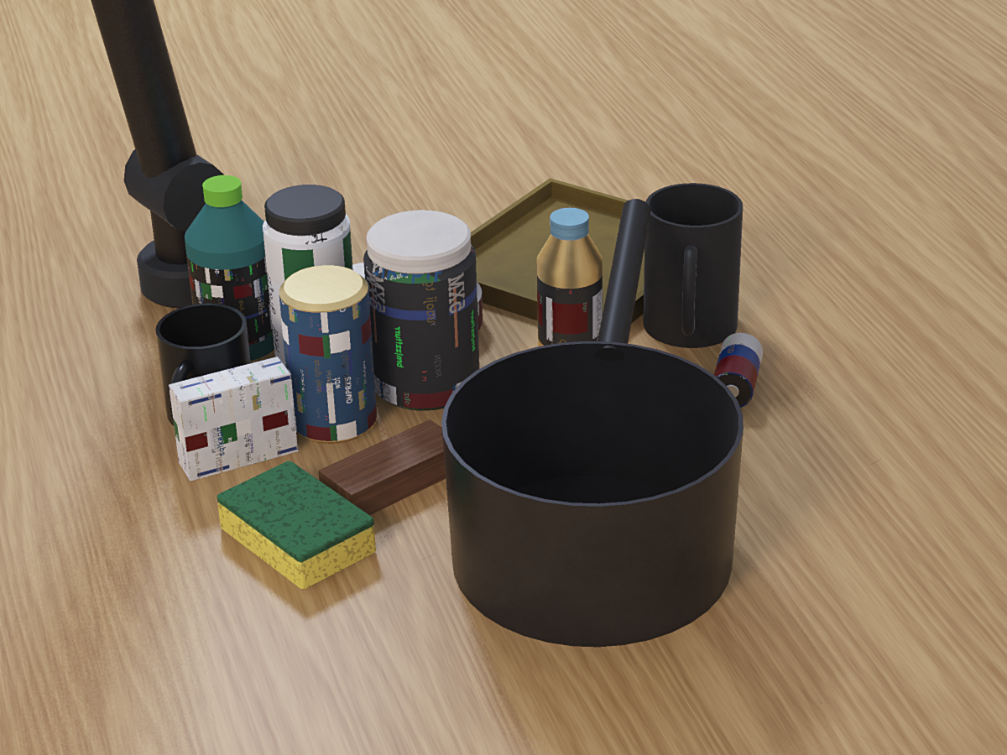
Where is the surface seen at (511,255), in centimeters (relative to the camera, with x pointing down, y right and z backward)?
(-10.7, 0.7, -176.3)

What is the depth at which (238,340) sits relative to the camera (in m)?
1.51

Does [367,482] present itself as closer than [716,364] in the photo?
Yes

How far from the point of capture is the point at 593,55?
84.41 inches

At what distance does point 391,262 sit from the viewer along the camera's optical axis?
4.892ft

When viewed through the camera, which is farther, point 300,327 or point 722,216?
point 722,216

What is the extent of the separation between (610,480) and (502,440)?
0.09 m

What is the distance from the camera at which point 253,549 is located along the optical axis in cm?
140.1

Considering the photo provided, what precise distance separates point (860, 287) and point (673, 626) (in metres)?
0.49

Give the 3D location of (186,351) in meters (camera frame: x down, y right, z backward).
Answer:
(-0.019, -0.236, -1.499)

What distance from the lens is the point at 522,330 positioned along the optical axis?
1.66 metres

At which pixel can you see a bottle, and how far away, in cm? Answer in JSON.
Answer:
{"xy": [569, 281], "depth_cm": 156.4}

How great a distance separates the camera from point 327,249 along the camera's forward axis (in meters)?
1.54

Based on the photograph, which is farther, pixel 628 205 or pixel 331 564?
pixel 628 205

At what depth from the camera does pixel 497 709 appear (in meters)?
1.26

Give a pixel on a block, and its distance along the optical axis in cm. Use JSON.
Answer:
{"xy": [389, 469], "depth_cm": 144.7}

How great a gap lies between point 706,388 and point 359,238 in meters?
0.52

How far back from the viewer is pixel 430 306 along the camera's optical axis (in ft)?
4.93

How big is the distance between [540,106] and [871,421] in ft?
2.10
